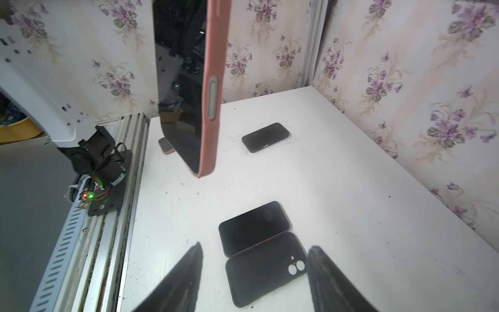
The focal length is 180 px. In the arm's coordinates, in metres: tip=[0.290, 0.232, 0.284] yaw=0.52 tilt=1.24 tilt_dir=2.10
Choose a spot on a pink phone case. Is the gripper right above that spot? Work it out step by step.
Pink phone case: at (210, 144)
Where the gripper would land: (255, 310)
Gap right in the image ≈ -0.023 m
Gap up in the image ≈ 0.045 m
Image right, in the arm's axes = (cos(yaw), sin(yaw)) = (cos(0.52), sin(0.52)) = (0.868, 0.497)
Image up, in the arm's axes = (-sin(yaw), cos(yaw)) = (-0.497, 0.868)
Move = gap right * image right + gap up * image up = -0.023 * (0.868, 0.497) + 0.045 * (-0.497, 0.868) = (-0.042, 0.028) m
Goal = tip + move = (0.290, 0.232) + (-0.042, 0.028) = (0.248, 0.260) m
Length of the move = sqrt((-0.042)^2 + 0.028^2) = 0.050 m
Lined up (within 0.02 m)? 0.050 >= 0.02, so no
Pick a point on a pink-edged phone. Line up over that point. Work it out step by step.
Pink-edged phone: at (186, 105)
Where the gripper would land: (255, 310)
Gap right in the image ≈ -0.038 m
Gap up in the image ≈ 0.064 m
Image right, in the arm's axes = (cos(yaw), sin(yaw)) = (cos(0.52), sin(0.52)) = (0.868, 0.497)
Image up, in the arm's axes = (-sin(yaw), cos(yaw)) = (-0.497, 0.868)
Move = gap right * image right + gap up * image up = -0.038 * (0.868, 0.497) + 0.064 * (-0.497, 0.868) = (-0.065, 0.037) m
Goal = tip + move = (0.290, 0.232) + (-0.065, 0.037) = (0.225, 0.269) m
Length of the move = sqrt((-0.065)^2 + 0.037^2) = 0.075 m
Lined up already (within 0.02 m)? 0.075 >= 0.02, so no
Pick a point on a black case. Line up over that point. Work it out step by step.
Black case: at (257, 270)
Where the gripper would land: (255, 310)
Gap right in the image ≈ 0.006 m
Gap up in the image ≈ 0.054 m
Image right, in the arm's axes = (cos(yaw), sin(yaw)) = (cos(0.52), sin(0.52)) = (0.868, 0.497)
Image up, in the arm's axes = (-sin(yaw), cos(yaw)) = (-0.497, 0.868)
Move = gap right * image right + gap up * image up = 0.006 * (0.868, 0.497) + 0.054 * (-0.497, 0.868) = (-0.022, 0.050) m
Goal = tip + move = (0.290, 0.232) + (-0.022, 0.050) = (0.268, 0.282) m
Length of the move = sqrt((-0.022)^2 + 0.050^2) = 0.055 m
Lined up already (within 0.02 m)? 0.055 >= 0.02, so no
